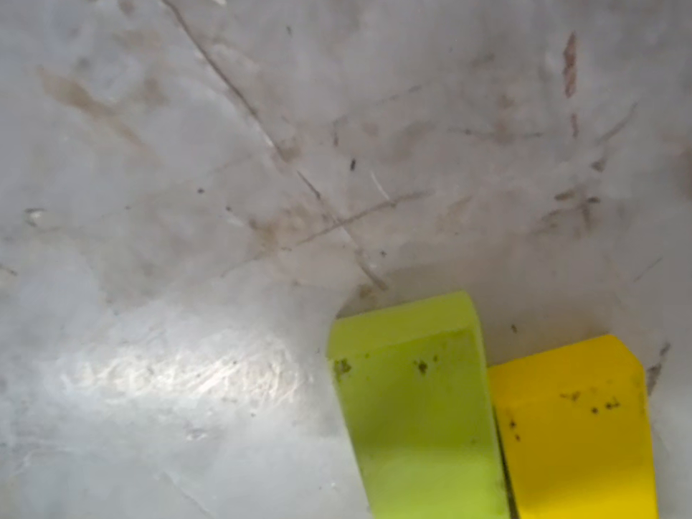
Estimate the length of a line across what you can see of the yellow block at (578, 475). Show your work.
True span: about 2.9 cm
Edge pixels: (513, 489), (652, 460)
Apparent span = sqrt((652 - 513)^2 + (489 - 460)^2) = 142 px
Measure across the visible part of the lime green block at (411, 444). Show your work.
True span: about 2.8 cm
Edge pixels: (355, 457), (494, 426)
Apparent span = sqrt((494 - 355)^2 + (457 - 426)^2) = 142 px
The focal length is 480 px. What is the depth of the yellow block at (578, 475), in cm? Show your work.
Distance from the camera = focal length * true span / apparent span = 480 * 2.9 / 142 = 9.8 cm
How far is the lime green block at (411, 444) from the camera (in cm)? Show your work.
Distance from the camera = focal length * true span / apparent span = 480 * 2.8 / 142 = 9.5 cm
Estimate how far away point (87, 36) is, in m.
0.083
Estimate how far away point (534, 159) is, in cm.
9.2
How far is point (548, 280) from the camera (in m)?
0.102
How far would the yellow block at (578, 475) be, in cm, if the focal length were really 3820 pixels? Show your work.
Distance from the camera = focal length * true span / apparent span = 3820 * 2.9 / 142 = 78.0 cm
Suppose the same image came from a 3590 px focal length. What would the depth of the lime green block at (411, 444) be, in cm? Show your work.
Distance from the camera = focal length * true span / apparent span = 3590 * 2.8 / 142 = 70.8 cm
